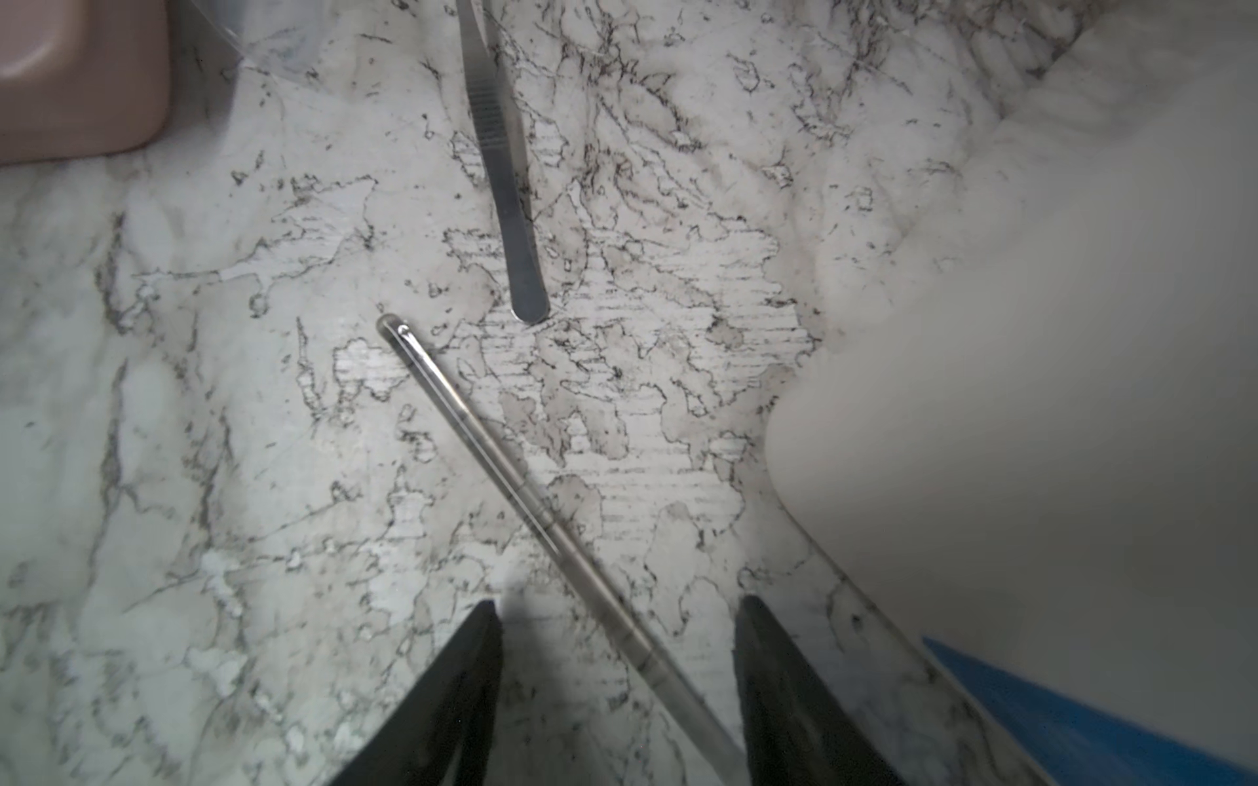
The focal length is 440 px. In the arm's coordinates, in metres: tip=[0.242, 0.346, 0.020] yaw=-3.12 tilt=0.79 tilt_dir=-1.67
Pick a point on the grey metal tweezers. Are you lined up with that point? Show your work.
Grey metal tweezers: pixel (506, 204)
Going straight down, the gripper lands at: (601, 620)
Error right in the image ≈ -0.028 m
Error up in the image ≈ 0.104 m
Image right, in the arm's axes = (cos(yaw), sin(yaw)) = (cos(-3.12), sin(-3.12)) = (-1.000, -0.022)
Image up, in the arm's axes = (-sin(yaw), cos(yaw)) = (0.022, -1.000)
Move = error right × image right + error up × image up = -0.028 × (-1.000, -0.022) + 0.104 × (0.022, -1.000) = (0.030, -0.103) m
New position = tip + move = (0.242, 0.346) + (0.030, -0.103) = (0.272, 0.243) m
Distance to move = √(0.030² + (-0.103)²) = 0.107 m
Lined up (within 0.02 m)? 0.107 ≥ 0.02, so no
